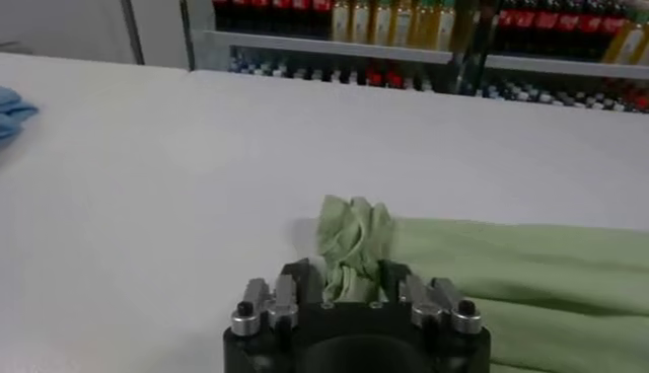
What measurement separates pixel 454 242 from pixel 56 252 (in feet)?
1.07

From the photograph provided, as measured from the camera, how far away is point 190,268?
258 mm

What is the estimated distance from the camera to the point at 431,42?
1187mm

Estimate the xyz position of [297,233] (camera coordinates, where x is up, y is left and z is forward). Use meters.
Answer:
(-0.037, 0.024, 0.294)

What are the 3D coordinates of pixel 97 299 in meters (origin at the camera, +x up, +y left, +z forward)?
(-0.075, 0.158, 0.231)

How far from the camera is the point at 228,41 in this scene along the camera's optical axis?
1.23 meters

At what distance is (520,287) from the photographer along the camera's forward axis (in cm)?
25.8

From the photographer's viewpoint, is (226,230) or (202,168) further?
(202,168)

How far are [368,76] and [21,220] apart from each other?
121.5cm

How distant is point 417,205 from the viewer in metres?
0.34

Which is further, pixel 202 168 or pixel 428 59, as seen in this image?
pixel 428 59

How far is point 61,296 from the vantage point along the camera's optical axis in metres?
0.23

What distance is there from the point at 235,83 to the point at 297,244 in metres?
0.37

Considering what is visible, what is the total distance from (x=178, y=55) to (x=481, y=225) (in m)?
2.05

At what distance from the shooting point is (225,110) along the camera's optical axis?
473mm

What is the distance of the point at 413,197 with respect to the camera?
1.132 feet

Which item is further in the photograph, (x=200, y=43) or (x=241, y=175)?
(x=200, y=43)
